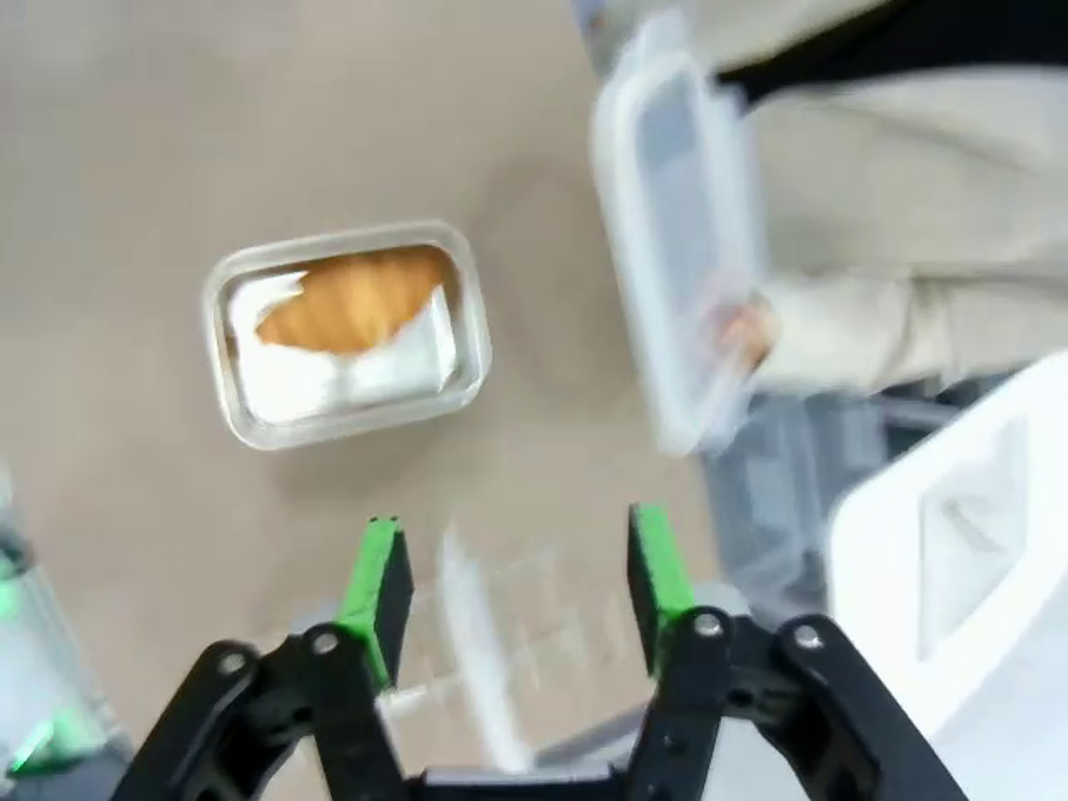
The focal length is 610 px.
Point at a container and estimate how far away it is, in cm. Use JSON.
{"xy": [443, 342], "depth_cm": 47.3}
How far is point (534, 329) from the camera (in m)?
0.499
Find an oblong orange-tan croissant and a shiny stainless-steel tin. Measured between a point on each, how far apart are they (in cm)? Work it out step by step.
Oblong orange-tan croissant: pixel (357, 299), depth ≈ 40.0 cm
Shiny stainless-steel tin: pixel (269, 259), depth ≈ 38.9 cm
Offset across the image ≈ 7.1 cm
Depth offset = 40.0 − 38.9 = 1.1 cm
Total distance = √(offset across the image² + depth offset²) = √(7.1² + 1.1²) = 7.2 cm
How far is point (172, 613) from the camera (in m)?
0.407
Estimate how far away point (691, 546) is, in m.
0.571
